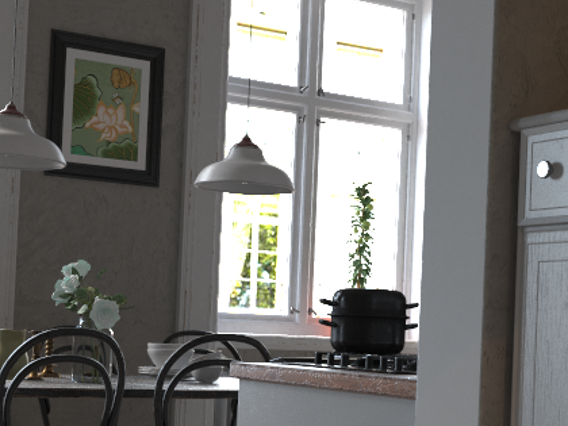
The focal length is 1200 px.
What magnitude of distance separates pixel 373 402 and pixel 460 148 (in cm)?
54

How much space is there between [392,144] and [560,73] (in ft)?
29.1

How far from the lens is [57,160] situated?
398 centimetres

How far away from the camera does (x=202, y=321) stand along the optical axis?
17.6 feet

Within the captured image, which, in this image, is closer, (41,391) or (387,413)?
(387,413)

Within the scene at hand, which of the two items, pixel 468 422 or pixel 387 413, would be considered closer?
pixel 468 422

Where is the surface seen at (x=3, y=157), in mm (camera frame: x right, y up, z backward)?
(-974, 190, -4213)

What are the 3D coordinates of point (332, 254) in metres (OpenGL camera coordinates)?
(0.42, -0.37, -10.47)

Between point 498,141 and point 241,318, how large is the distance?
4.10 metres

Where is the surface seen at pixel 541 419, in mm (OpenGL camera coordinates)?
(402, -322, -1840)

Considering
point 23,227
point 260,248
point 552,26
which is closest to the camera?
point 552,26

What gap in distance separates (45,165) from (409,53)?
2894 mm

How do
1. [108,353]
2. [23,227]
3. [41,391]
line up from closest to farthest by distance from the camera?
[41,391]
[108,353]
[23,227]

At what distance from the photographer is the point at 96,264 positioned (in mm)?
5171

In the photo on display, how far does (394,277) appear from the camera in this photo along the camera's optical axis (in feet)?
21.2

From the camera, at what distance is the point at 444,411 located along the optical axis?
1979mm

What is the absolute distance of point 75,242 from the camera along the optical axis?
5.13 metres

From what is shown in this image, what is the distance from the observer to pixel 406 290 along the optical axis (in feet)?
21.1

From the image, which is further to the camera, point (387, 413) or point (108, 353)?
point (108, 353)

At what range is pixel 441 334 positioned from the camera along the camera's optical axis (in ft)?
6.58

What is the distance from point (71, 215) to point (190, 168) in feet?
1.94

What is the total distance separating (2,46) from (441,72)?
3284 millimetres

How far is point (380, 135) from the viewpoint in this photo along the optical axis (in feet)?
35.5
